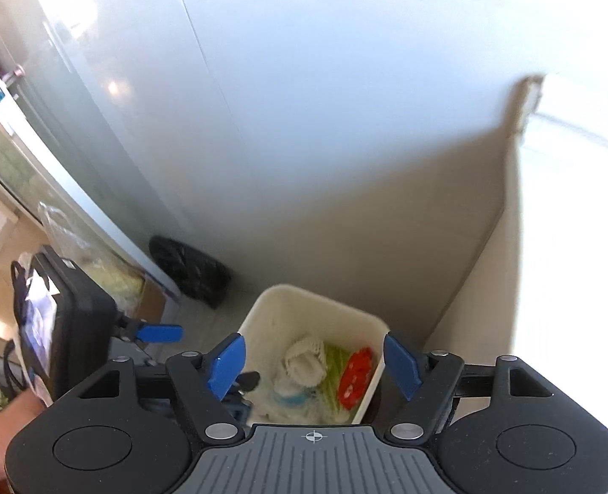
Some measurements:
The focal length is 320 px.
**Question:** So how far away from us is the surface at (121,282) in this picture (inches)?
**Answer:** 32 inches

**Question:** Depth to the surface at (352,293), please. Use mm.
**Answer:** 662 millimetres

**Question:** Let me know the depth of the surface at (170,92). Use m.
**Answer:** 0.37 metres

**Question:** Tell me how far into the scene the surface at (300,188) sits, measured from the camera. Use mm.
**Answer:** 448 millimetres

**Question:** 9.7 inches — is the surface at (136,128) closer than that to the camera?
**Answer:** No

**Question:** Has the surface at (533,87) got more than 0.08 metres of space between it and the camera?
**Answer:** Yes

